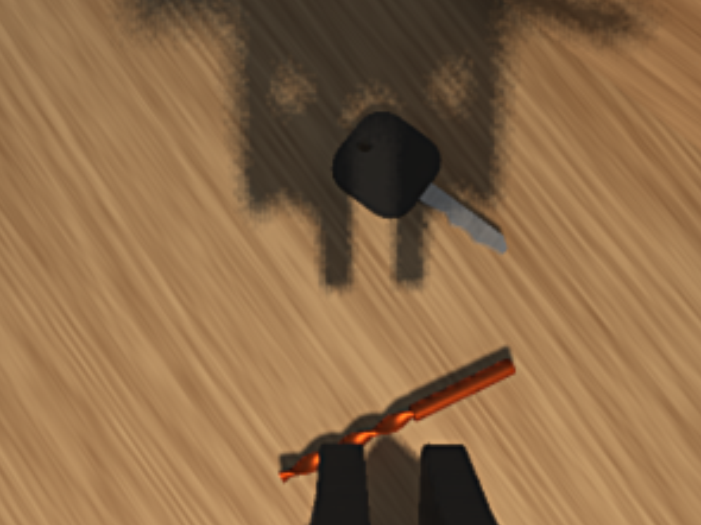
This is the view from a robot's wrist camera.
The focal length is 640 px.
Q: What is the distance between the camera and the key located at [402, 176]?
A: The range from the camera to the key located at [402, 176] is 17.5 cm.
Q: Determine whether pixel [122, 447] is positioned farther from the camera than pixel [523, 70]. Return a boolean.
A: False
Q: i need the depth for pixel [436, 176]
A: Pixel [436, 176] has a depth from the camera of 17.6 cm.
